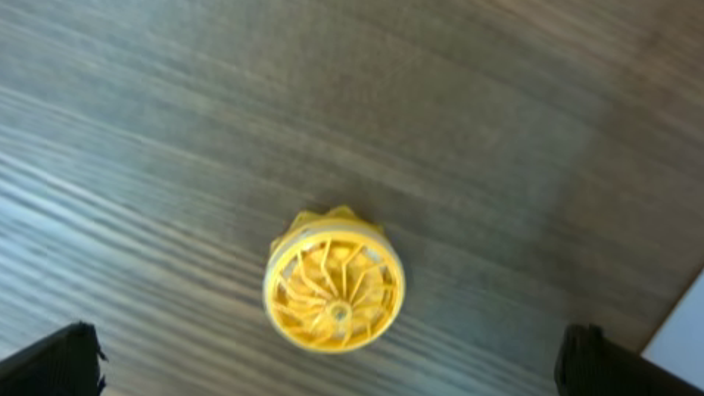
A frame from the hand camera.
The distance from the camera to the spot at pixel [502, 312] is 8.3 in.
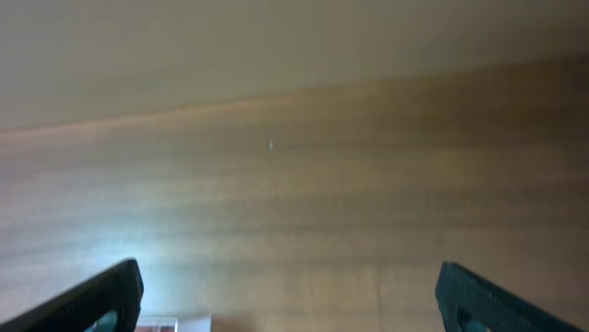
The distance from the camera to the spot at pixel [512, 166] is 16.2 in.
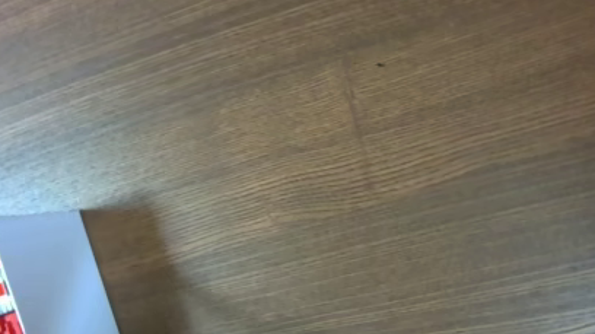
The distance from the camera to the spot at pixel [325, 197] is 13.1 in.
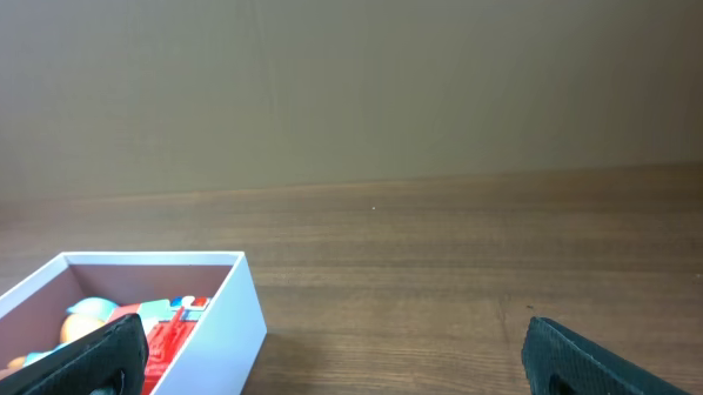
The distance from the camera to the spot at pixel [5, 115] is 26.0 in.
